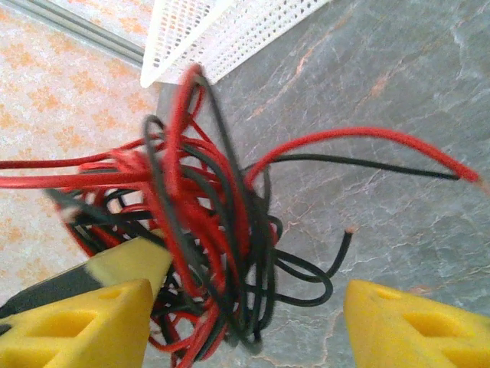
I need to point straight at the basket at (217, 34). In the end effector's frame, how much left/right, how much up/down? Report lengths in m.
left by 0.036 meters; up by 0.075 meters
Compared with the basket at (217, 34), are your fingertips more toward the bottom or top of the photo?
bottom
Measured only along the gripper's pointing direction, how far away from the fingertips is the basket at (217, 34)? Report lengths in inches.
12.4 inches
